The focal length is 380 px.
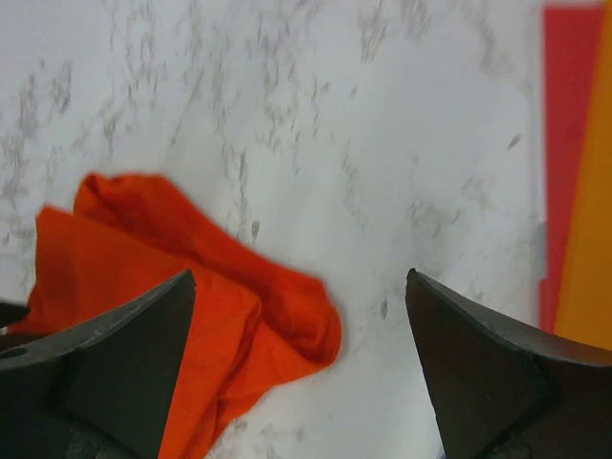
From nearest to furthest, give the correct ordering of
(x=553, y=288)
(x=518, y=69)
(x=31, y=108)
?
(x=553, y=288) < (x=518, y=69) < (x=31, y=108)

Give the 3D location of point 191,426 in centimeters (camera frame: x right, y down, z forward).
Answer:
(-8.4, 14.7, 27.7)

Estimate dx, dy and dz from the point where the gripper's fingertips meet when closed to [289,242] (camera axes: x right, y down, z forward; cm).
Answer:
(-1.1, -1.0, 17.4)

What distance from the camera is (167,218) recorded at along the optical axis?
33.3 cm

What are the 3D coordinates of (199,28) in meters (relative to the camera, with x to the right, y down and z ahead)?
(-0.106, -0.205, 0.376)

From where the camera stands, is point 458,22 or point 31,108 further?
point 31,108

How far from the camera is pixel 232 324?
280 mm

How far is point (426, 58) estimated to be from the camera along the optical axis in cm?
33.0

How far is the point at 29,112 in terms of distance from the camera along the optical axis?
1.291 feet

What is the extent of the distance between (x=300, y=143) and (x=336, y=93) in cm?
5.7

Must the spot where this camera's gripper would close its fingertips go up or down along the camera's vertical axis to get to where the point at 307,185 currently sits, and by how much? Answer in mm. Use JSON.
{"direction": "up", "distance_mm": 60}

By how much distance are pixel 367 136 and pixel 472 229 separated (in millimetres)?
117

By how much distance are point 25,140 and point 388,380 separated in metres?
0.428

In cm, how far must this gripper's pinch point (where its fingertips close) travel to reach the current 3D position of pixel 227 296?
15.2

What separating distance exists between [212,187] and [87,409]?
0.919 feet

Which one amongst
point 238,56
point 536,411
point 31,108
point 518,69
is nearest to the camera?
point 536,411

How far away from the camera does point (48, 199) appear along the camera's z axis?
0.371 meters

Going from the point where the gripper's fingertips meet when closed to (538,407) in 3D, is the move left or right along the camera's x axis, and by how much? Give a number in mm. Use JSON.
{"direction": "right", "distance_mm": 44}

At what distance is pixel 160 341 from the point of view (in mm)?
114

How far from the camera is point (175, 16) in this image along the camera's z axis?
1.258ft

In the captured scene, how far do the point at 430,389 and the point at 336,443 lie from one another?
0.200 m

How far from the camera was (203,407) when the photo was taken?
0.274 m

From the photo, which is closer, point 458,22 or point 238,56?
point 458,22

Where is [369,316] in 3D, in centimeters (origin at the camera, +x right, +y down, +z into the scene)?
(5.3, 7.0, 30.1)

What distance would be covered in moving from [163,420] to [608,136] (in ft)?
1.131

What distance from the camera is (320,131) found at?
33.5cm
